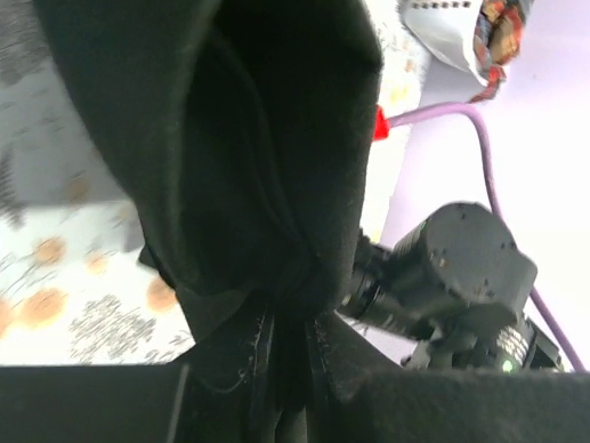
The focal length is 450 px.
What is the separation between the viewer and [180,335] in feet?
1.347

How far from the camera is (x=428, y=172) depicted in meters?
0.789

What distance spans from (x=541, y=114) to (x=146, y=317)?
0.658m

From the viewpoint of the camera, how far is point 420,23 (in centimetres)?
57.6

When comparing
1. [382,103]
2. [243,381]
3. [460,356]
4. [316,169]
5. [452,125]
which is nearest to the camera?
[243,381]

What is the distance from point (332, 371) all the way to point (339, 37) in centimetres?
7.5

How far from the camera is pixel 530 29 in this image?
704 mm

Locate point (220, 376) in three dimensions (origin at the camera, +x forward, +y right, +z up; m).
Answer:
(0.070, -0.012, -0.024)

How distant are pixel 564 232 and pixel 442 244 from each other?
57.0 centimetres

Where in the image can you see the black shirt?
(245, 127)

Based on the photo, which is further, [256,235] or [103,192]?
[103,192]

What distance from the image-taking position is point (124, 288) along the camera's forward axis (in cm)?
33.7

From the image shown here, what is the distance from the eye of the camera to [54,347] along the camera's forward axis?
0.299 metres

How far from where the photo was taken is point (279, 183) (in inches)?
4.69

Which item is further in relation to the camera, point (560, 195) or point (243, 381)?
point (560, 195)

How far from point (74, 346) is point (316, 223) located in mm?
269

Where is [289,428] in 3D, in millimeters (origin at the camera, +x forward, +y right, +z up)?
(114, -1, -53)

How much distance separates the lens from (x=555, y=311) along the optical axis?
2.311 ft
